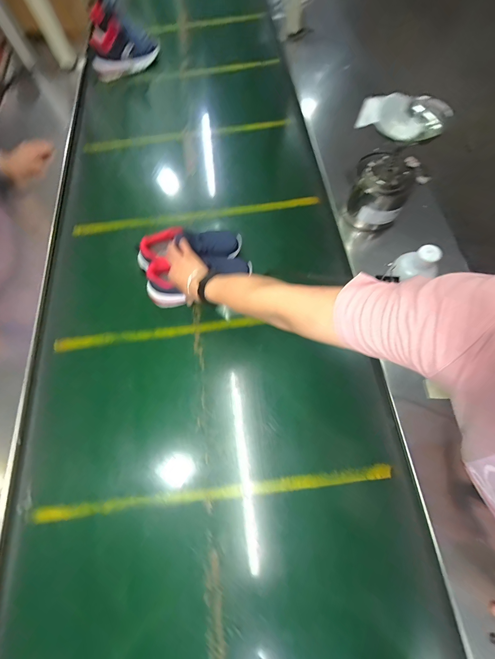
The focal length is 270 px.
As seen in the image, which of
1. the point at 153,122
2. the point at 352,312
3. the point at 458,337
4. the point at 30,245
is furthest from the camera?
the point at 153,122

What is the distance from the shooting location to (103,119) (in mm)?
1184

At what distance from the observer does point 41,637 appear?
18.38 inches

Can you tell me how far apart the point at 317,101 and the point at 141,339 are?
152.7cm

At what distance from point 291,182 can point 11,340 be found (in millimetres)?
1204

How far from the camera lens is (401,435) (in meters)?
0.543

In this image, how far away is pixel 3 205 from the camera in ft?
2.957

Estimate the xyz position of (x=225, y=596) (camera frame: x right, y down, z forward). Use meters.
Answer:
(-0.039, 0.470, 0.478)

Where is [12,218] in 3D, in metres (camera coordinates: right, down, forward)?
(-0.795, -0.376, 0.923)

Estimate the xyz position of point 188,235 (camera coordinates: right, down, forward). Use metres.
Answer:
(-0.136, -0.218, 0.629)

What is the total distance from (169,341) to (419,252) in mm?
543

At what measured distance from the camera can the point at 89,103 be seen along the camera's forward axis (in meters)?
1.132

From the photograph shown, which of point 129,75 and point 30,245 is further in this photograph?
point 129,75

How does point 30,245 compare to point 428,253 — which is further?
point 30,245

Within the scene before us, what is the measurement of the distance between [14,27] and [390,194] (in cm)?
146.0

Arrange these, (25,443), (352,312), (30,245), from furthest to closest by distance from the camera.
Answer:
(30,245) → (25,443) → (352,312)

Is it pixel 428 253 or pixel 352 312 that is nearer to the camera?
pixel 352 312

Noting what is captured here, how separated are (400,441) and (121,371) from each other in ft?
2.015

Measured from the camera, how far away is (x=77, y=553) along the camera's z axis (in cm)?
50.9

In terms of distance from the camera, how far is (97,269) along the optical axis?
0.779 metres

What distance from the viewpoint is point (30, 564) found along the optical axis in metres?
0.509

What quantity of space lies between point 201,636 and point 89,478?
0.339 meters

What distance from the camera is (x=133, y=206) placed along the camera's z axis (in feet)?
3.630
